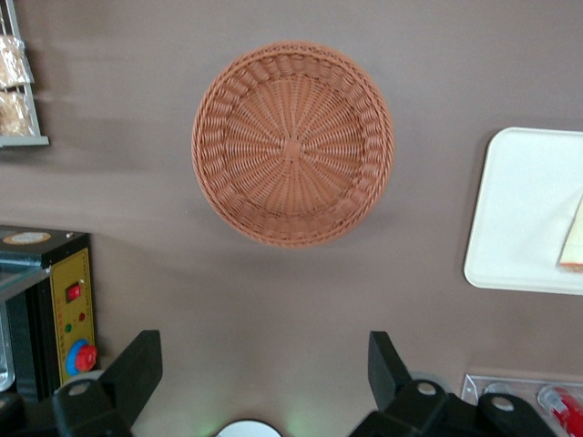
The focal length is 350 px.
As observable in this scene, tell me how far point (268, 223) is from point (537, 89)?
0.46 m

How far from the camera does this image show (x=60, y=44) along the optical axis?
539 mm

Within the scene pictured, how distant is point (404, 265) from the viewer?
23.87 inches

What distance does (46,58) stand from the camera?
54.5cm

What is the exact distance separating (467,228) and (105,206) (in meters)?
0.61

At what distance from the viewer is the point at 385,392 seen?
0.12 meters

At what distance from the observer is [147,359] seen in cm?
13.4

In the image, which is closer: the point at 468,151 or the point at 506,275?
the point at 468,151

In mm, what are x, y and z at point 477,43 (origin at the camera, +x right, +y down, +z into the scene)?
(271, -265, 517)

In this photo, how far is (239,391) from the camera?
2.243 feet

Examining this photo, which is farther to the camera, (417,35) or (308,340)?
(308,340)

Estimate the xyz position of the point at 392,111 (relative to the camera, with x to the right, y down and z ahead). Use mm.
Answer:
(152, -173, 544)

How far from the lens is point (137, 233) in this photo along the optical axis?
0.61m

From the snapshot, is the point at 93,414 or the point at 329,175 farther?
the point at 329,175

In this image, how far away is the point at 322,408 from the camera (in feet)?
2.25

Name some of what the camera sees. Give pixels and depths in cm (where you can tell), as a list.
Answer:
- sandwich (574, 240)
- basket (293, 142): 55.2 cm
- tray (519, 209): 57.5 cm

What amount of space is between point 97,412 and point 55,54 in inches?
24.91

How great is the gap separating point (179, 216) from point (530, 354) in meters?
0.68
